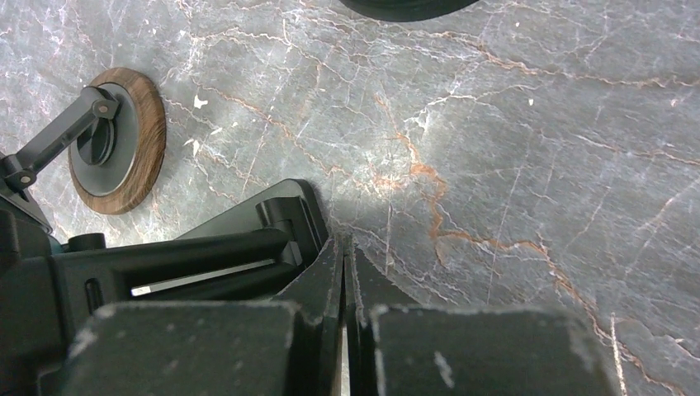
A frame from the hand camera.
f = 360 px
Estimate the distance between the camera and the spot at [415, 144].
144 mm.
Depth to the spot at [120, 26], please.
235 mm.
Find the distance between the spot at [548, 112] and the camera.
123 mm.
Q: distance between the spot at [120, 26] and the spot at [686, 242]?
310 mm.
